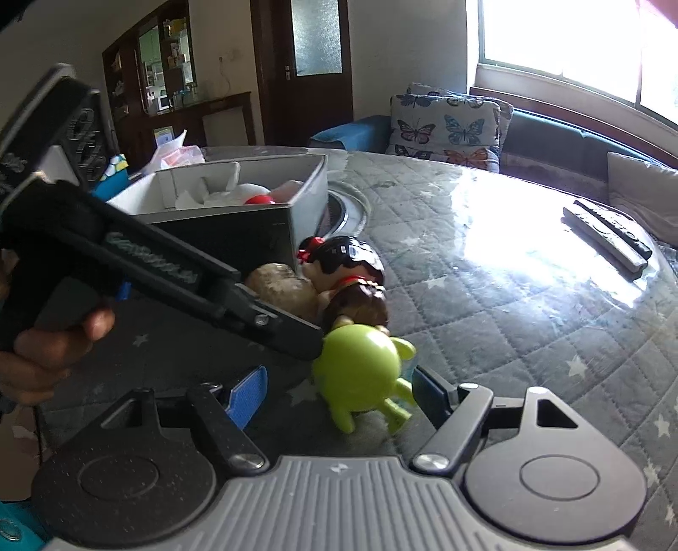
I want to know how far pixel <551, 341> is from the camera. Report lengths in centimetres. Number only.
20.8
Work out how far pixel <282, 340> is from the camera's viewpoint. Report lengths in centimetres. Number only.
14.5
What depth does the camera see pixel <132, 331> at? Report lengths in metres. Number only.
0.243
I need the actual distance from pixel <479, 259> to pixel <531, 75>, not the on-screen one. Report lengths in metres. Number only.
2.403
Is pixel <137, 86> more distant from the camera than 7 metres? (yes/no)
No.
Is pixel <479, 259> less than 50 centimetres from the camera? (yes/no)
Yes.
